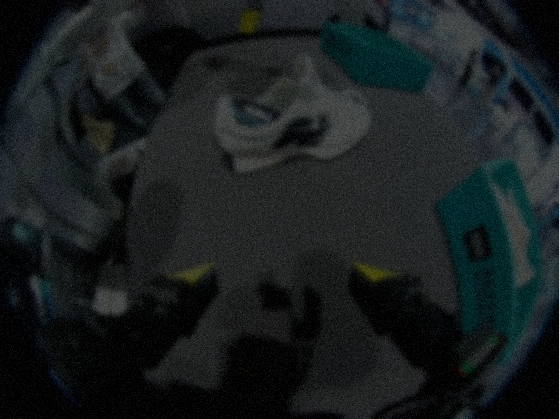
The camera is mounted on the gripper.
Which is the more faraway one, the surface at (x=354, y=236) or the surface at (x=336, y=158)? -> the surface at (x=336, y=158)
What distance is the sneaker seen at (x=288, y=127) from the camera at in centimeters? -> approximately 24.7 centimetres
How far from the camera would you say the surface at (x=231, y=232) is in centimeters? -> approximately 26.9 centimetres
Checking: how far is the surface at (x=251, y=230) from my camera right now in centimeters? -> approximately 27.1 centimetres
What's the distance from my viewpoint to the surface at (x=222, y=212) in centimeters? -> approximately 28.4 centimetres
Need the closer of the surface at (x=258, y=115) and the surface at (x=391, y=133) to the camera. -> the surface at (x=258, y=115)
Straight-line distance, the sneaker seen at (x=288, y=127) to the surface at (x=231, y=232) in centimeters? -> approximately 17.6 centimetres
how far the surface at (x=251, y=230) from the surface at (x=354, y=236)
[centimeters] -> approximately 15.3 centimetres
